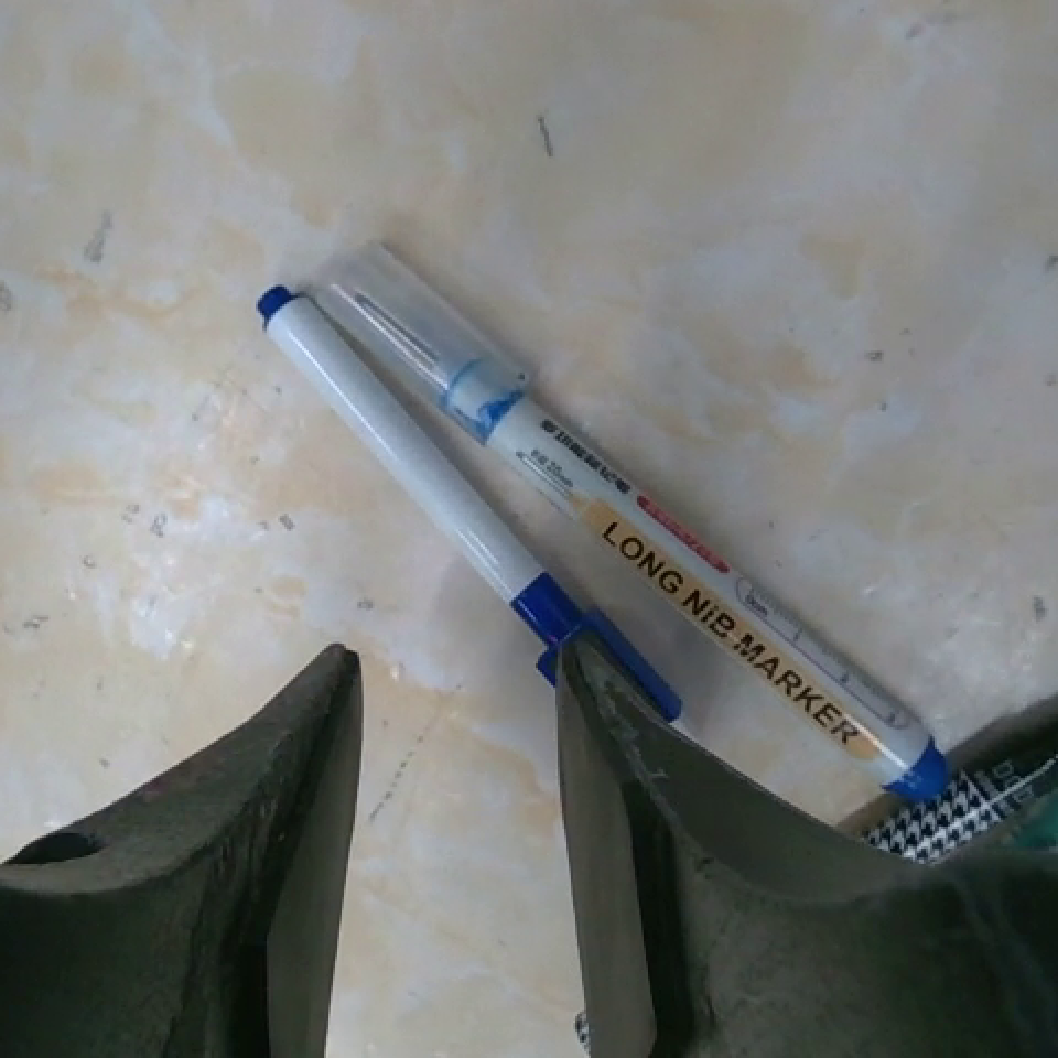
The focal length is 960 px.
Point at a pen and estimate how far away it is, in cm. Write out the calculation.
Location: (384, 307)
Edges: (335, 264), (940, 788)
Apparent size = √((940 − 335)² + (788 − 264)²) = 800 px
Actual size ≈ 13.4 cm
Depth = focal length × actual size ÷ apparent size = 960 × 13.4 ÷ 800 = 16.1 cm
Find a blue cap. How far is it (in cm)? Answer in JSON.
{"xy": [922, 783], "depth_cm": 15.0}
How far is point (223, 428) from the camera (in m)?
0.186
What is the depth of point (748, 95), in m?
0.154
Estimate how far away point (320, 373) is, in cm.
17.6
